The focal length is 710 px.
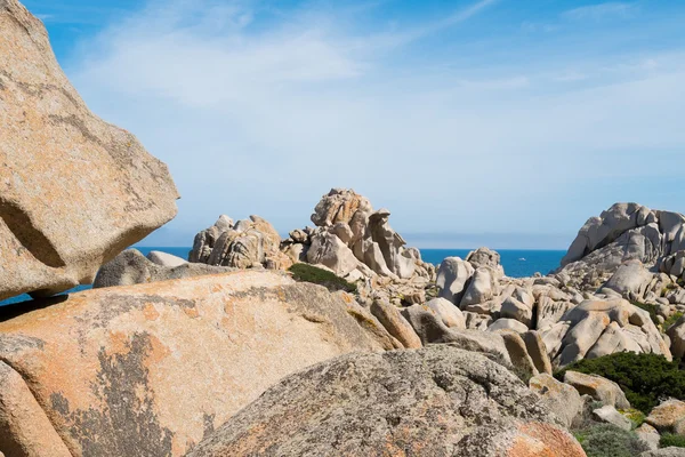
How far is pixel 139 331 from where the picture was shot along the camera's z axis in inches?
289

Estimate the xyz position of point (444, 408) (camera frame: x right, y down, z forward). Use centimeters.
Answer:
(60, 105, 415)

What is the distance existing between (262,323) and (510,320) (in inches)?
1023

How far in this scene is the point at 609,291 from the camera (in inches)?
1690

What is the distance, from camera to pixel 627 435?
1519cm

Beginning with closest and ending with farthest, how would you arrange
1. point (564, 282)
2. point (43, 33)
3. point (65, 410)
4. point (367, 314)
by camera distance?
point (65, 410), point (43, 33), point (367, 314), point (564, 282)

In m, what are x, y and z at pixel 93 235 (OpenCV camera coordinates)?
(-2.45, 0.07, 6.98)

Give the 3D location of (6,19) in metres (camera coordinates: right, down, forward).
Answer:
(-3.42, -2.12, 7.22)

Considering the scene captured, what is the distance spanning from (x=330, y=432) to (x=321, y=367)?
30.9 inches

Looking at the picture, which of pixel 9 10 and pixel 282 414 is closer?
pixel 282 414

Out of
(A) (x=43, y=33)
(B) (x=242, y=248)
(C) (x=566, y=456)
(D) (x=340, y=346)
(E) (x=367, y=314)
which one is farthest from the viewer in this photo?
(B) (x=242, y=248)

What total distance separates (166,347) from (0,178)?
2.35m

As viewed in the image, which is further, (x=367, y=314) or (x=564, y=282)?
(x=564, y=282)

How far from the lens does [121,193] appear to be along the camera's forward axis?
24.5 feet

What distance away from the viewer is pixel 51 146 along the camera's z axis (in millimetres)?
6984

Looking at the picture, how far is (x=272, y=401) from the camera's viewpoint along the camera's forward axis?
4.78 metres

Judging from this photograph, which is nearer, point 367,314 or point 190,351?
point 190,351

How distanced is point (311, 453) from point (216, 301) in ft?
15.2

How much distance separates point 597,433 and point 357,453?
12.9 m

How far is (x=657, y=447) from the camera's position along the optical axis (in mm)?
15625

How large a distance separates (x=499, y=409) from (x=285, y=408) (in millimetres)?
1371

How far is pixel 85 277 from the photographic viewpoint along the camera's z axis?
7191 millimetres

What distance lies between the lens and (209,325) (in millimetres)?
8086
